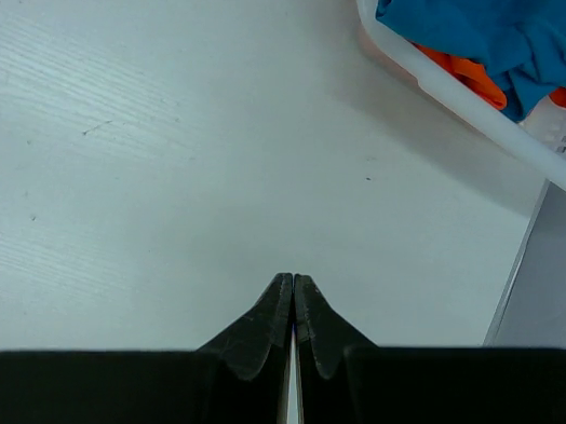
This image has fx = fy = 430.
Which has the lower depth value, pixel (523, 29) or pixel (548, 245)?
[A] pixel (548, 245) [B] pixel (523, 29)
B

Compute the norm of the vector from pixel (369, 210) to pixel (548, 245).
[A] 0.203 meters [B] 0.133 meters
A

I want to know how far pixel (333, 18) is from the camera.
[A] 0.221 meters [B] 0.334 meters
B

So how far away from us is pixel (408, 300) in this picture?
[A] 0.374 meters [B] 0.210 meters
A

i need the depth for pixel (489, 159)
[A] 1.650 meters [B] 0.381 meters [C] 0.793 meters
B

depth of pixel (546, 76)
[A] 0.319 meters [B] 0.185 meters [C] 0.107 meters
A

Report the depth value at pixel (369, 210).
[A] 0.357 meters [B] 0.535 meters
A

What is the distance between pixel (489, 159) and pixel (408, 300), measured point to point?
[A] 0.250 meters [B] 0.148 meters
B

